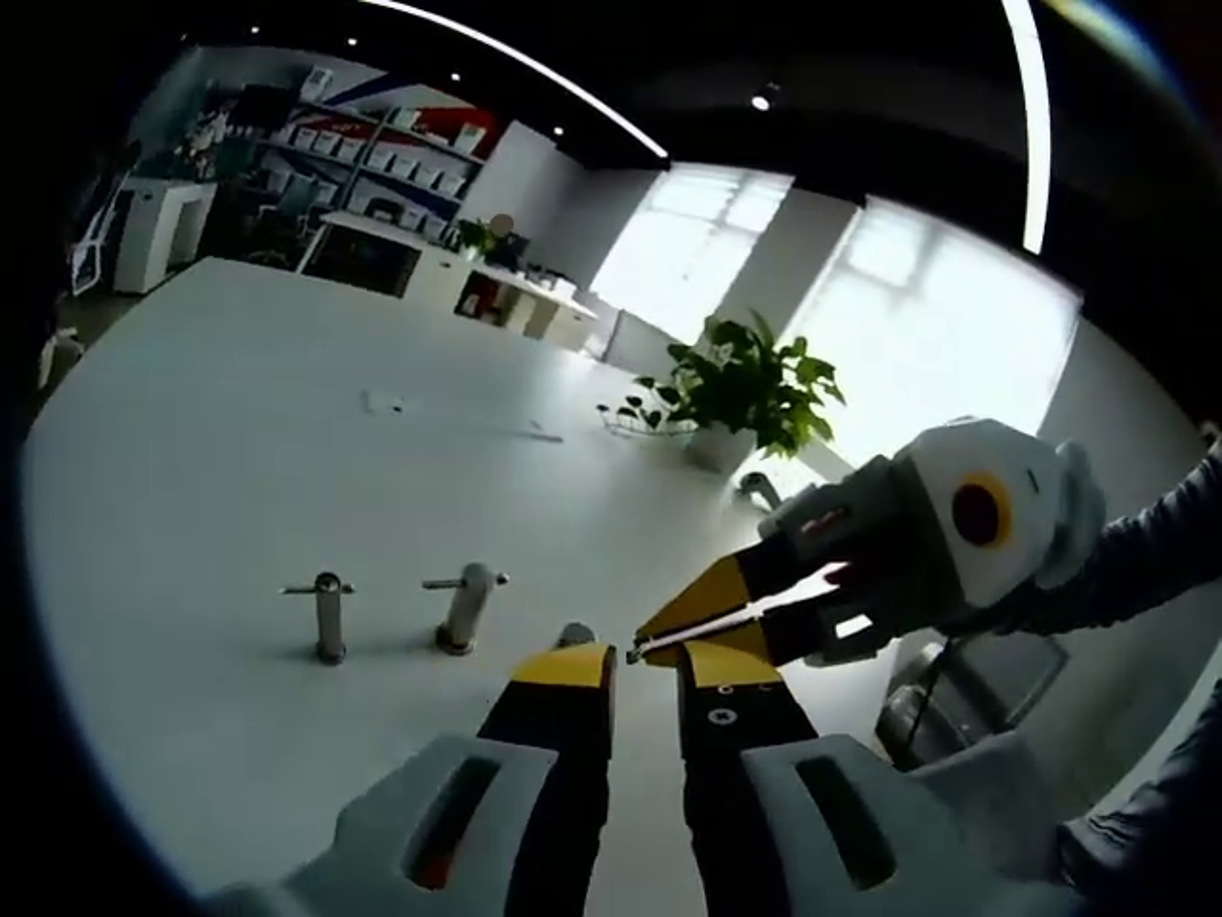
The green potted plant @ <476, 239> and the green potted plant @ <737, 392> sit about 288.6 cm from each other.
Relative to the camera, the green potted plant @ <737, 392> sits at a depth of 81.4 cm.
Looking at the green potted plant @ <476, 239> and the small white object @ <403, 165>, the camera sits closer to the green potted plant.
